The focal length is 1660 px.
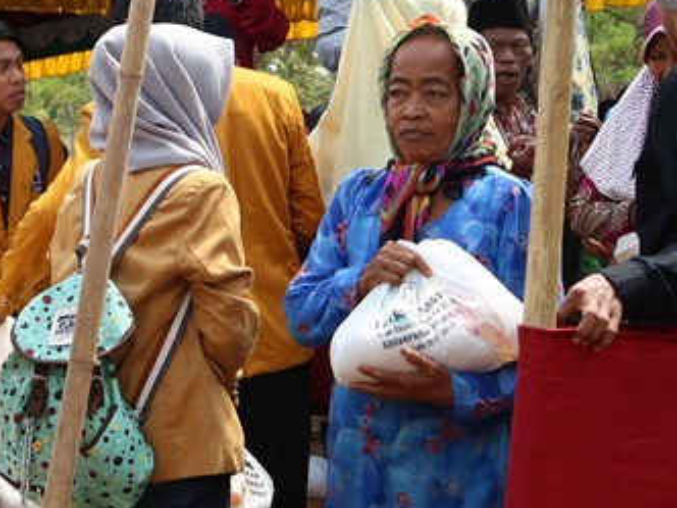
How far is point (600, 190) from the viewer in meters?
4.28

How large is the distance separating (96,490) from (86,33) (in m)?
10.0

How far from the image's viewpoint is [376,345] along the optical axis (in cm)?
344

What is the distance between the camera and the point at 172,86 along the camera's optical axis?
350 cm

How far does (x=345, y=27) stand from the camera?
520 centimetres

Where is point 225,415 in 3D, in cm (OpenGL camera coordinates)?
(-24, -34, -348)

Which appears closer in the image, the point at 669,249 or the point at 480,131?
the point at 669,249

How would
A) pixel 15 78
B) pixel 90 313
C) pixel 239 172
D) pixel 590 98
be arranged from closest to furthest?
pixel 90 313
pixel 239 172
pixel 590 98
pixel 15 78

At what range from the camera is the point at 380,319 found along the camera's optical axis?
3.44m

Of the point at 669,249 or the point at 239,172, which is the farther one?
the point at 239,172

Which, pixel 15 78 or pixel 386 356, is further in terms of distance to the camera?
pixel 15 78

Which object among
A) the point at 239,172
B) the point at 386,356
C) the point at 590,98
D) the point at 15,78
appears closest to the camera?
the point at 386,356

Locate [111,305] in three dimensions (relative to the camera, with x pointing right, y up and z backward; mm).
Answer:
(-458, -103, -3323)

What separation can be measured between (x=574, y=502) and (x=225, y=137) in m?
1.64

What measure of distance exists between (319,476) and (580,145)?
1243 millimetres

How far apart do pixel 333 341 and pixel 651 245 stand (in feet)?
2.39

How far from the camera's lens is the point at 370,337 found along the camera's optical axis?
3.44m

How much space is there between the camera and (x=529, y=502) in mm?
3116

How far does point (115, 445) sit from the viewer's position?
329 cm

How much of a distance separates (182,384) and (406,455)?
521 mm

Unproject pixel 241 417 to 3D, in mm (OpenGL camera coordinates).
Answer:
(-261, -437, -4465)

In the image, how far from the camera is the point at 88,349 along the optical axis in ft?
9.28

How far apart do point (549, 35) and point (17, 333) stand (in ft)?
4.17
